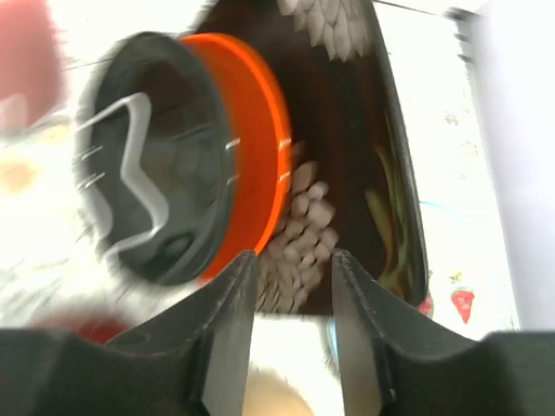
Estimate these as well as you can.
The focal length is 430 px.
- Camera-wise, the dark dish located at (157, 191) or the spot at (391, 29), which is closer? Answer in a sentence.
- Looking at the dark dish located at (157, 191) and the spot at (391, 29), the camera sits closer to the dark dish located at (157, 191).
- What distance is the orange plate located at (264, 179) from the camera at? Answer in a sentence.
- The distance between the lens and the orange plate located at (264, 179) is 22.6 cm.
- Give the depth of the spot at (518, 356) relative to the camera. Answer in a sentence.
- In this image, the depth of the spot at (518, 356) is roughly 3.2 cm.
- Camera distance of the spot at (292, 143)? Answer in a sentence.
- Measured from the camera, the spot at (292, 143) is 23.7 cm away.
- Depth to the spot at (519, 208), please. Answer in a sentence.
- Measured from the camera, the spot at (519, 208) is 49.9 cm away.
